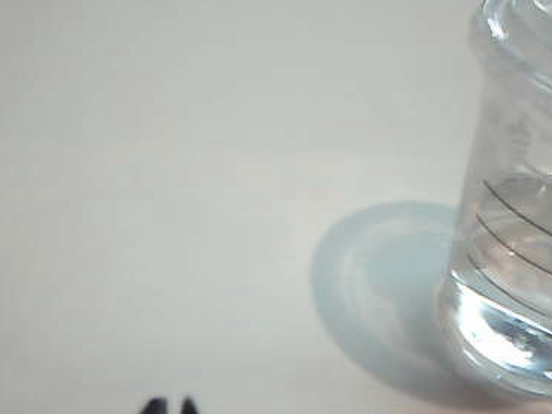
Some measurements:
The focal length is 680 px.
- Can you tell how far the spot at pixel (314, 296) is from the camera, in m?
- 0.271 m, roughly.
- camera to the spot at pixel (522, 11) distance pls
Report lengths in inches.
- 7.5 in, roughly.
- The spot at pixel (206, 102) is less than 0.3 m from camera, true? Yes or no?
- No
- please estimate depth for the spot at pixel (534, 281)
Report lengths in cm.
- The spot at pixel (534, 281) sits about 20.8 cm away.
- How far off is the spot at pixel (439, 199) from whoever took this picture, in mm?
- Roughly 318 mm from the viewpoint.
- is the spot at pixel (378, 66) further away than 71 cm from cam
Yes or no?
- No
